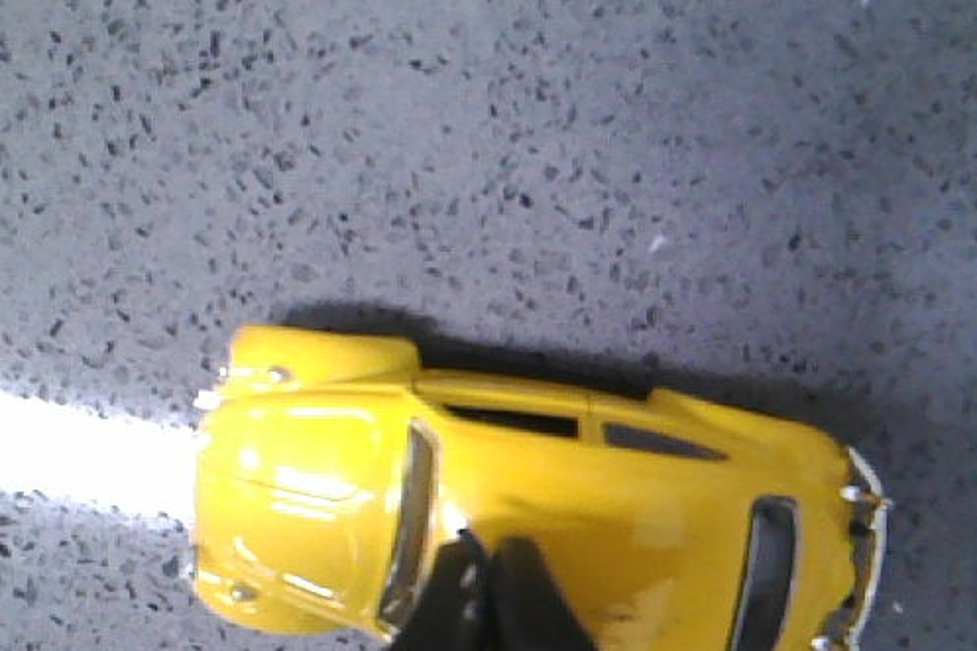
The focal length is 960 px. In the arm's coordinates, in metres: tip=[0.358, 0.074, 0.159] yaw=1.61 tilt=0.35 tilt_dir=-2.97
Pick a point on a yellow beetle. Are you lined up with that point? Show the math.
Yellow beetle: pixel (708, 533)
Where the gripper would land: (511, 533)
Offset right in the image ≈ 0.027 m
Offset up in the image ≈ 0.007 m
Image right, in the arm's axes = (cos(yaw), sin(yaw)) = (cos(1.61), sin(1.61)) = (-0.039, 0.999)
Image up, in the arm's axes = (-sin(yaw), cos(yaw)) = (-0.999, -0.039)
Move = offset right × image right + offset up × image up = 0.027 × (-0.039, 0.999) + 0.007 × (-0.999, -0.039) = (-0.008, 0.027) m
Goal = tip + move = (0.358, 0.074) + (-0.008, 0.027) = (0.350, 0.101) m
Length of the move = √((-0.008)² + 0.027²) = 0.028 m
Lined up (within 0.02 m)? 0.028 ≥ 0.02, so no
